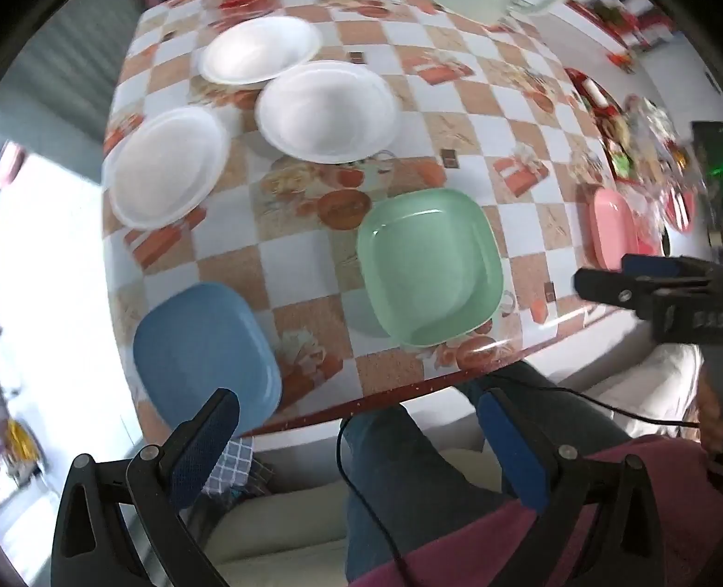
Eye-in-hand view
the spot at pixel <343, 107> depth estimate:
0.267 meters.
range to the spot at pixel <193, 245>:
0.247 meters.
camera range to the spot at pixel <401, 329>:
0.264 meters.
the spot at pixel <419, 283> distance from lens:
0.278 meters.
